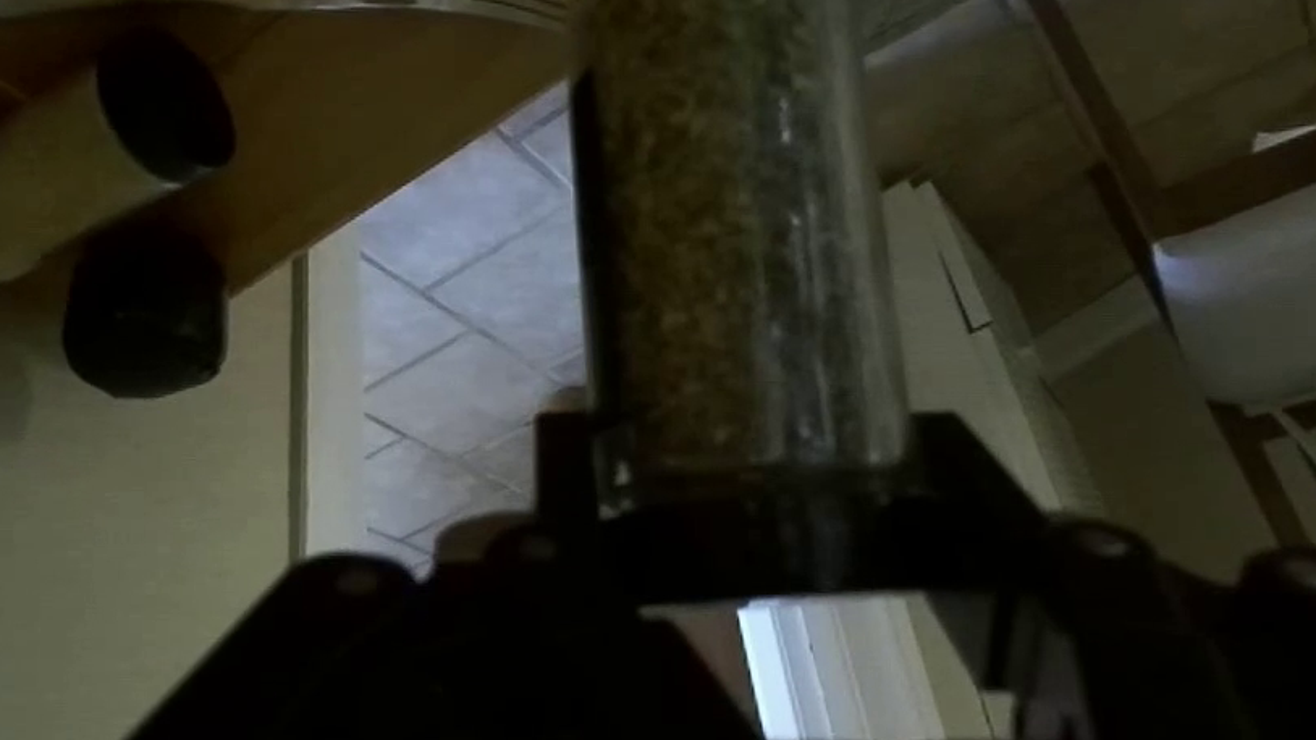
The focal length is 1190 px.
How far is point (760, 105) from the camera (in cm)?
15.5
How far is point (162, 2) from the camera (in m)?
0.342
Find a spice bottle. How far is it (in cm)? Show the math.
Pixel: (744, 333)
Opposite edges: (581, 238), (873, 211)
Size in the image = √((873 − 581)² + (238 − 211)²) = 293 px
Actual size ≈ 3.9 cm
Distance from the camera = focal length × actual size / size in the image = 1190 × 3.9 / 293 = 15.8 cm
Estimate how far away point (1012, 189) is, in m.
1.876
